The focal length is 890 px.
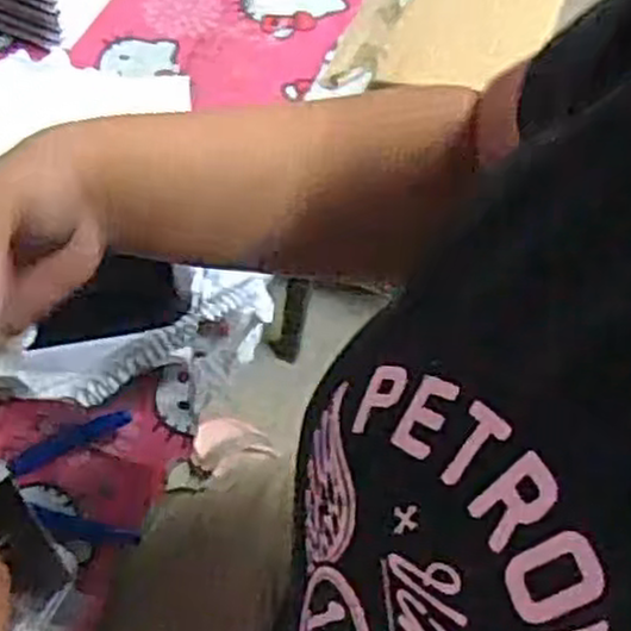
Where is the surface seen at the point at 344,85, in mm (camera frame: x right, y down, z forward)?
(20, -185, 732)

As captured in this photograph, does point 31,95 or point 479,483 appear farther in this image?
point 31,95

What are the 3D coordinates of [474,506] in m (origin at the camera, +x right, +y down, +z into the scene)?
(0.040, 0.050, 0.243)

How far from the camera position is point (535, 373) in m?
0.24

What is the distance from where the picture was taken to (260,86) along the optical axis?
0.73 metres

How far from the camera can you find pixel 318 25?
762 millimetres

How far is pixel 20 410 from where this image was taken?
55.1 centimetres

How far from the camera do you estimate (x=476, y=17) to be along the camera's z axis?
1057 millimetres

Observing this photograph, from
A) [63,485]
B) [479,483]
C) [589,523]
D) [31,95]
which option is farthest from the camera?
[31,95]

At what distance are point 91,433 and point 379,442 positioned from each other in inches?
12.61

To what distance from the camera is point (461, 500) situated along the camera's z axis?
0.809 ft

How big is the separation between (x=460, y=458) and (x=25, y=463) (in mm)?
352

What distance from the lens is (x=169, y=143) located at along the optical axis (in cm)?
37.4

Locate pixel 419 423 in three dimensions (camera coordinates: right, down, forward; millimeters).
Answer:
(29, 32, 267)

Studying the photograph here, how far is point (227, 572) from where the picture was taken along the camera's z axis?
0.57 metres

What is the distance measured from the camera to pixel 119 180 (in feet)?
1.19

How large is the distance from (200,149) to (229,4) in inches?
17.02

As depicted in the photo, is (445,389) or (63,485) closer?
(445,389)

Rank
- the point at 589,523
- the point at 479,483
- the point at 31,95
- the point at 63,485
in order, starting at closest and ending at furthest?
the point at 589,523
the point at 479,483
the point at 63,485
the point at 31,95

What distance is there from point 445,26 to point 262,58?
1.202 ft

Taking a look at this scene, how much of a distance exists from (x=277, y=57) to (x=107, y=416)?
34.9 cm

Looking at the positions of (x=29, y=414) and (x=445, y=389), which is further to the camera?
(x=29, y=414)

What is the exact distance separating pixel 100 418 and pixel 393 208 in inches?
10.14
